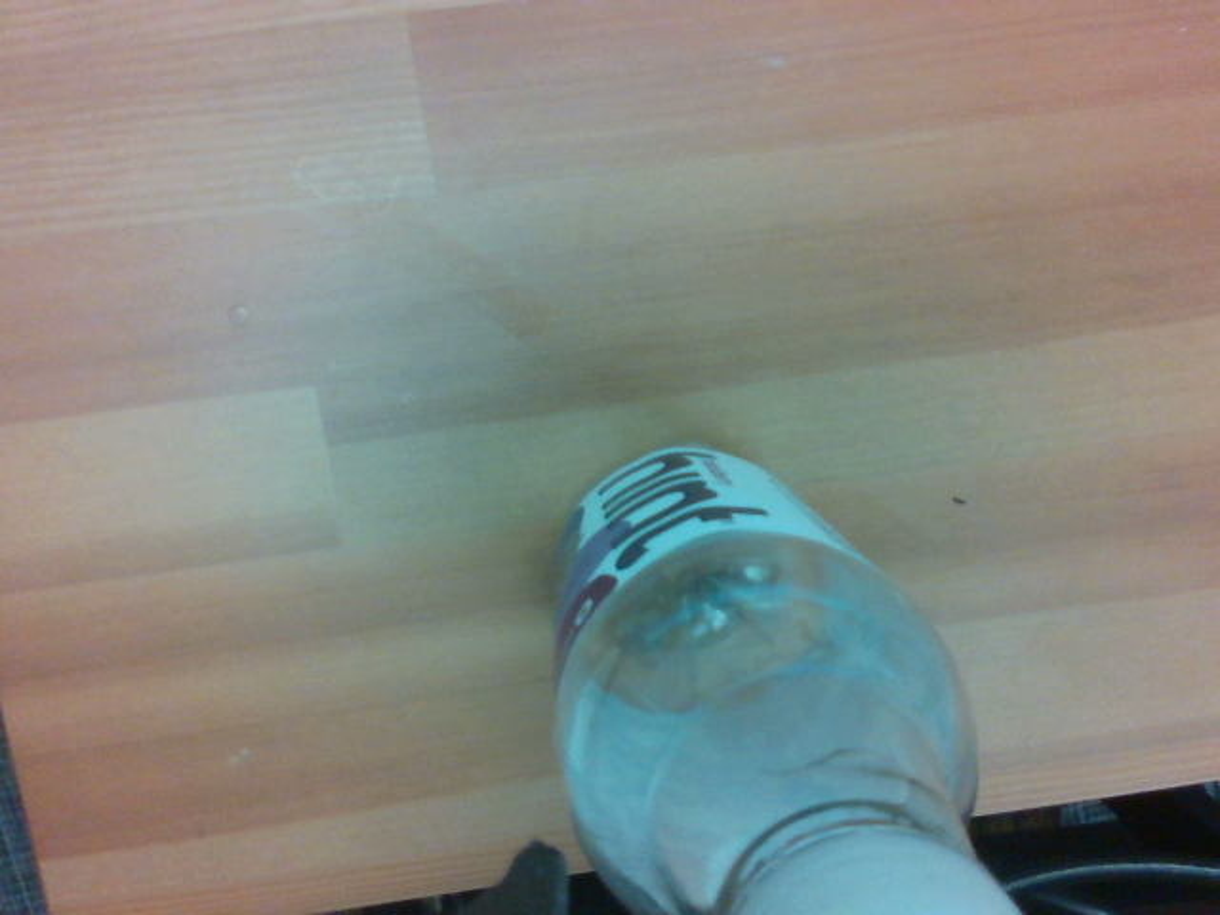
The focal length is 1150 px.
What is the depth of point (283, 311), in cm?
28.7
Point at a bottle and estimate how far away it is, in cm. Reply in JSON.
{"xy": [765, 729], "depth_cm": 14.5}
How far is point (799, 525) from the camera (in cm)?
19.8
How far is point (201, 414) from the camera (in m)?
0.289
